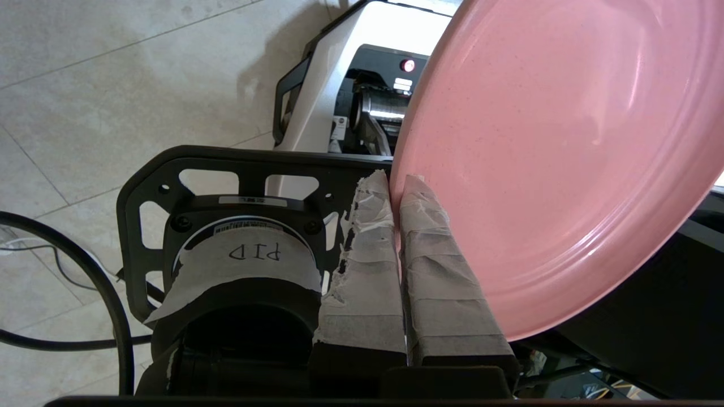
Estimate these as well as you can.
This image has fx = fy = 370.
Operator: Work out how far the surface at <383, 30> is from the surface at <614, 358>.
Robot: Approx. 75.8 centimeters
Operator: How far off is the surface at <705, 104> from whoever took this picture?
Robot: Approx. 18.4 centimeters
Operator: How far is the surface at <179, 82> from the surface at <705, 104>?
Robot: Approx. 110.0 centimeters
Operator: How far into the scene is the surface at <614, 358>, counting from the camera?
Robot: Approx. 27.4 centimeters
